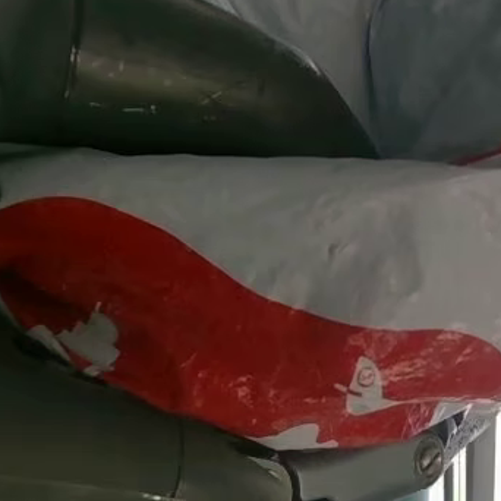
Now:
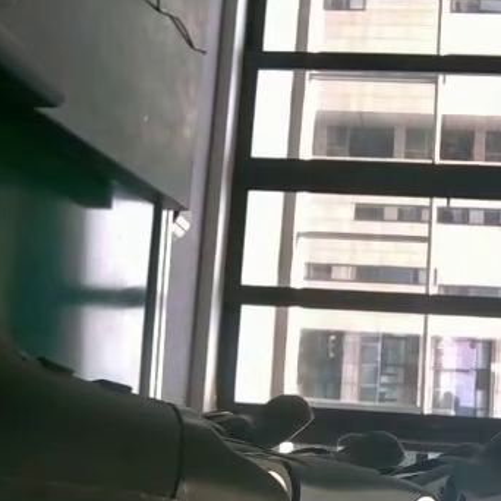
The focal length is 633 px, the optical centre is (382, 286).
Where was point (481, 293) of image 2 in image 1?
out of view
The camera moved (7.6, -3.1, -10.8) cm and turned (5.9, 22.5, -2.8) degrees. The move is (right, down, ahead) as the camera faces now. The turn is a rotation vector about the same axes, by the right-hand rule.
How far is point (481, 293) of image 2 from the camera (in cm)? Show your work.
Same point in image 1: out of view, so can't triangulate
Depth: about 295.2 cm
